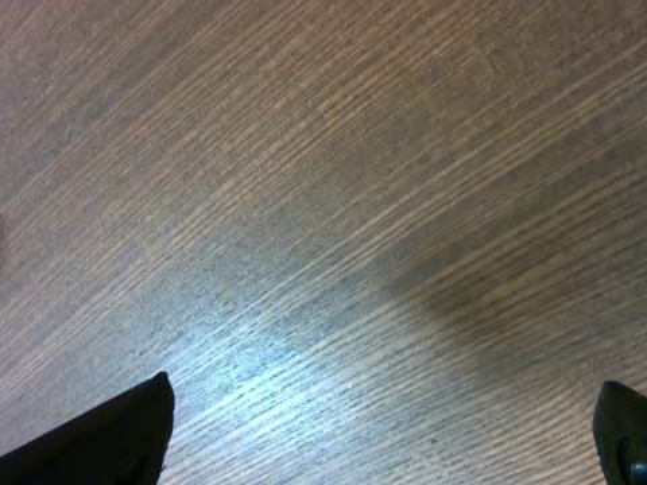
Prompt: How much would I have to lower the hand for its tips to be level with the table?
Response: 5.2 cm

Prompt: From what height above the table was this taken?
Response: 14.3 cm

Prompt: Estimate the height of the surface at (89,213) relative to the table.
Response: 0.0 cm

